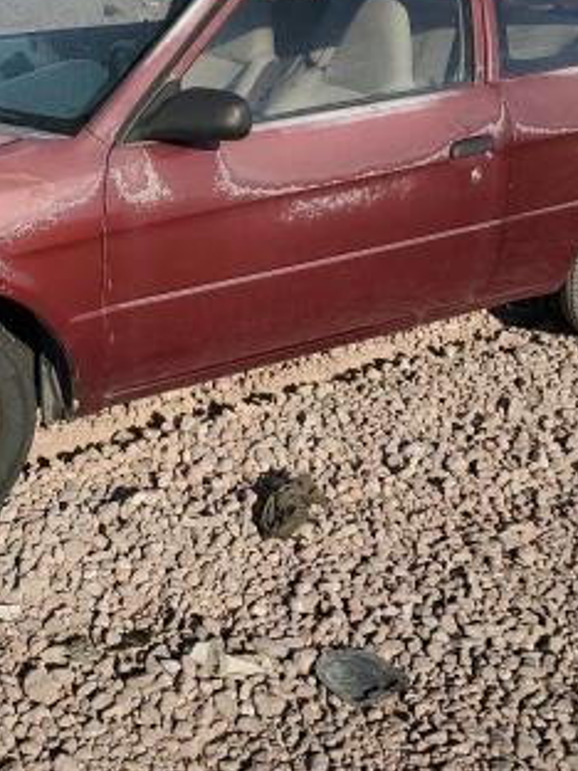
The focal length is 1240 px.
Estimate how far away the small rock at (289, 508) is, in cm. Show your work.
Opposite edges: (252, 503), (326, 503)
True size ≈ 21.1 cm
Size in pixels = 326 - 252 = 74 px
Depth = focal length × true size / size in pixels = 1240 × 21.1 / 74 = 353.6 cm
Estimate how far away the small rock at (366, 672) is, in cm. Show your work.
Opposite edges: (315, 661), (404, 691)
True size ≈ 21.8 cm
Size in pixels = √((404 - 315)² + (691 - 661)²) = 94 px
Depth = focal length × true size / size in pixels = 1240 × 21.8 / 94 = 287.6 cm
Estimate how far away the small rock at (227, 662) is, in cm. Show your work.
Opposite edges: (182, 659), (272, 671)
True size ≈ 21.4 cm
Size in pixels = √((272 - 182)² + (671 - 659)²) = 91 px
Depth = focal length × true size / size in pixels = 1240 × 21.4 / 91 = 291.6 cm
